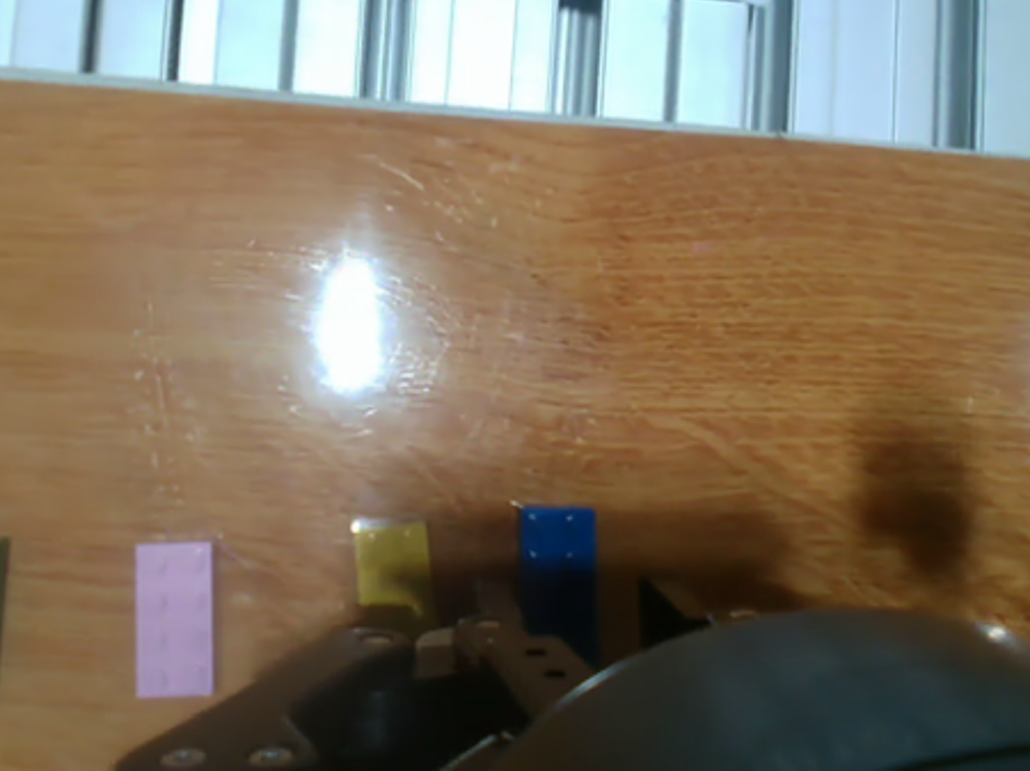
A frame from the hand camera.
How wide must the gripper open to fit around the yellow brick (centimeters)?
1.6 centimetres.

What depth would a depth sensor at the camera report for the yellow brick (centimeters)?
22.8 centimetres.

